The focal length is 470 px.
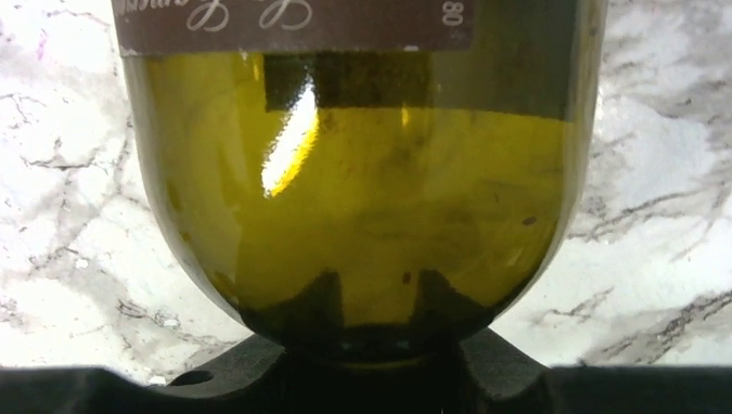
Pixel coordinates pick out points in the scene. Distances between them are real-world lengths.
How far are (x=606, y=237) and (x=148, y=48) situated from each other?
164 millimetres

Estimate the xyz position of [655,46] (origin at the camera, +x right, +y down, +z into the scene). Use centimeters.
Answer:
(9.5, -5.3, 14.8)

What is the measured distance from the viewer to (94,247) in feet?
0.691

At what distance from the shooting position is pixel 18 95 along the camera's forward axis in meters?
0.189

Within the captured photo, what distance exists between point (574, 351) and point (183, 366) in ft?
0.596

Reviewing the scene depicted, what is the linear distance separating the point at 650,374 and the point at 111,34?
0.639ft

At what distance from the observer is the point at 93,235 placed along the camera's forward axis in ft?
0.684

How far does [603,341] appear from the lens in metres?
0.191

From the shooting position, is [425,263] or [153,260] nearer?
[425,263]

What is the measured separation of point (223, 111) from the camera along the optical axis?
7.3 centimetres

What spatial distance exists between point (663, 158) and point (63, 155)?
9.00 inches

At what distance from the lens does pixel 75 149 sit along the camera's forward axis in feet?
0.637

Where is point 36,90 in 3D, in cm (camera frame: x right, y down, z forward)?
(-12.3, -4.4, 18.7)

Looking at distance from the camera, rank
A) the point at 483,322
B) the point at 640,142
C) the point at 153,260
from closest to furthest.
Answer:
the point at 483,322 → the point at 640,142 → the point at 153,260

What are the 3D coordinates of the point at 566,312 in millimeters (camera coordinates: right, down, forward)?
(84, 44, 188)

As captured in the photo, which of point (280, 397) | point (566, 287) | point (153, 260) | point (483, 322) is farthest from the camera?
point (153, 260)

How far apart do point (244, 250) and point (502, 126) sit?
4.6cm

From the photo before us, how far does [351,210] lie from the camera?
0.073 meters

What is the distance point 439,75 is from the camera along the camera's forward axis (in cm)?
6.9

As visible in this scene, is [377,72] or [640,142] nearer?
[377,72]

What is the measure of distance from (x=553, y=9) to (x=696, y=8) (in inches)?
4.26

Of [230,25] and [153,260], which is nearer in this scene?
[230,25]

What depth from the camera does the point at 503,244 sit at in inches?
3.14
